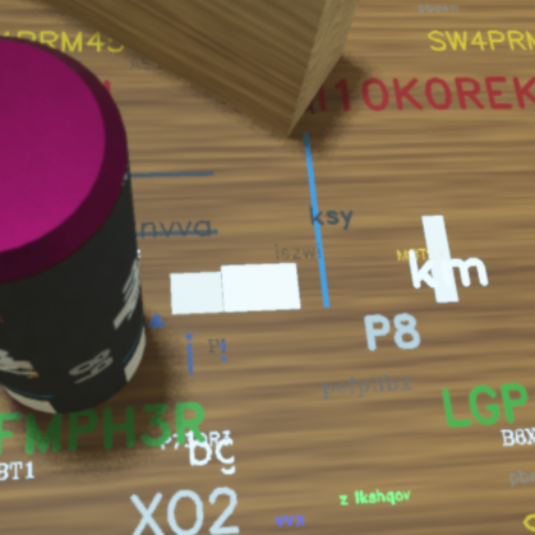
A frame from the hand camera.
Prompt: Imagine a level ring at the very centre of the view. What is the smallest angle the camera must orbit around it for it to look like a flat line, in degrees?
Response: 68 degrees

